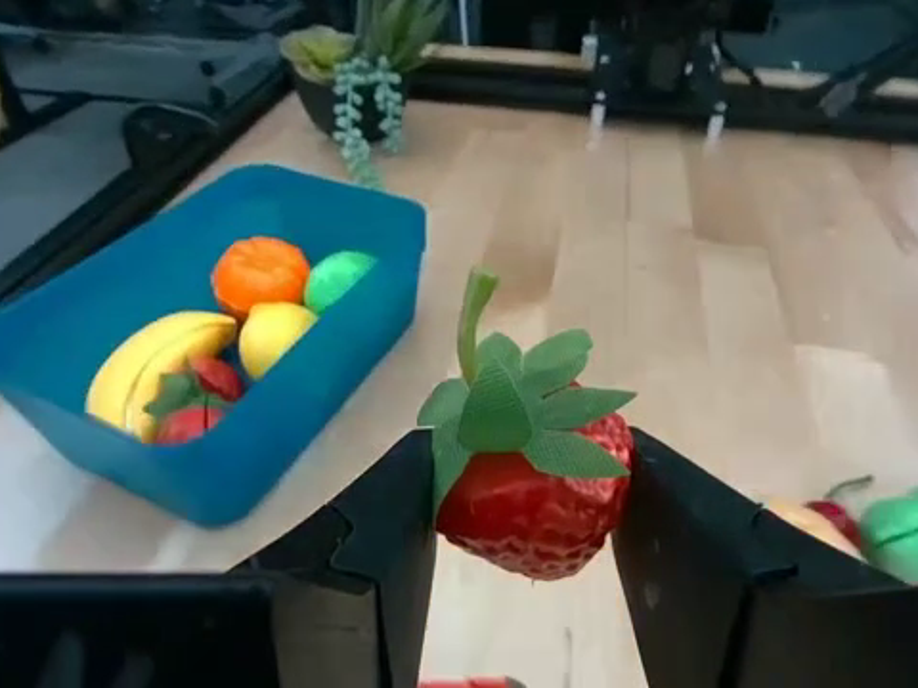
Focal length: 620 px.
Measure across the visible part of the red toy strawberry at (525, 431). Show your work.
Actual size ~ 3.4 cm
Opposite edges: (431, 397), (629, 470)
Size in the image = sqrt((629 - 431)**2 + (470 - 397)**2) = 211 px
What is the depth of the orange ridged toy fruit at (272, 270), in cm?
32.6
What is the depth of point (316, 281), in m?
0.318
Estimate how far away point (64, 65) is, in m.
3.054
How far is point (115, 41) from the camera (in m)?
3.344
